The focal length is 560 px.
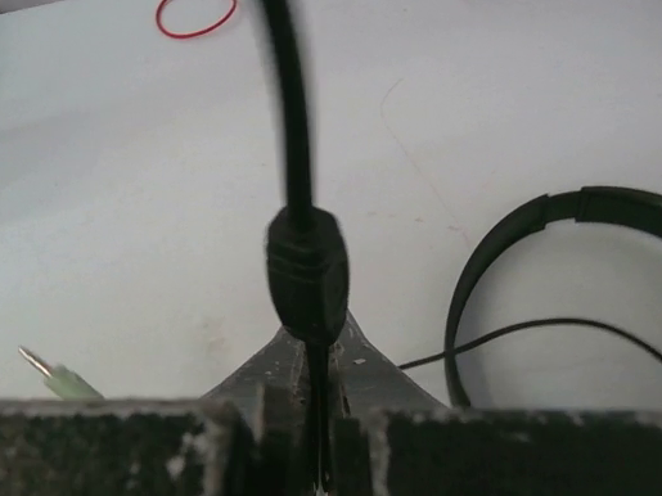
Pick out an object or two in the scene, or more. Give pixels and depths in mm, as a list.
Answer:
- jack plug (59,378): 261 mm

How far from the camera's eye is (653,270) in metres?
0.282

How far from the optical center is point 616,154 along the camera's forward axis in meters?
0.334

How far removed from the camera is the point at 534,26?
0.421 m

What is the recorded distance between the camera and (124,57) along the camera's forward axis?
43.6cm

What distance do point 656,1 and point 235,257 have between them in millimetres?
384

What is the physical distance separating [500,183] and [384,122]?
0.088 metres

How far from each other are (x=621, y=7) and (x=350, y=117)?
243mm

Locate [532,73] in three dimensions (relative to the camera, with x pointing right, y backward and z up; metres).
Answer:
(0.141, -0.387, 0.122)

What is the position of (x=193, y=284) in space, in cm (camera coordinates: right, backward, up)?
(-7.4, -29.8, -2.0)

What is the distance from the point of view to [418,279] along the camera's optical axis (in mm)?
290

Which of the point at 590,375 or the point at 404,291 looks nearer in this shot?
the point at 590,375

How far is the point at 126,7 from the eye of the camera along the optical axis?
0.485 meters

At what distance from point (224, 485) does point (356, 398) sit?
0.046 m

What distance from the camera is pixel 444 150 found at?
347mm

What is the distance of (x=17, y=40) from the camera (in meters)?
0.464

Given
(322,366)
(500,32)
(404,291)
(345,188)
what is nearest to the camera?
(322,366)

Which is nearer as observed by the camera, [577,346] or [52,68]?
[577,346]
